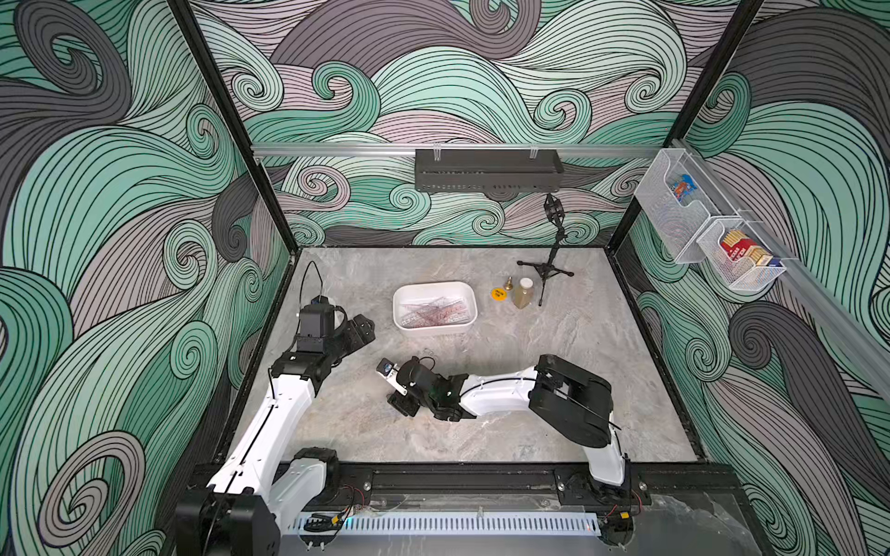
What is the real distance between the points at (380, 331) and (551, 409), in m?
0.610
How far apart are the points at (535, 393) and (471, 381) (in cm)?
15.9
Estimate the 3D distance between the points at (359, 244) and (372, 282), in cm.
20.8
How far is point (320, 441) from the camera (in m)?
0.818
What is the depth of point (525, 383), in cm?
53.6
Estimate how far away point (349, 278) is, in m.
1.164
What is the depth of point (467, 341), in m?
0.993
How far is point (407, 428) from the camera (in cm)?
83.2
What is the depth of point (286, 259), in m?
1.248
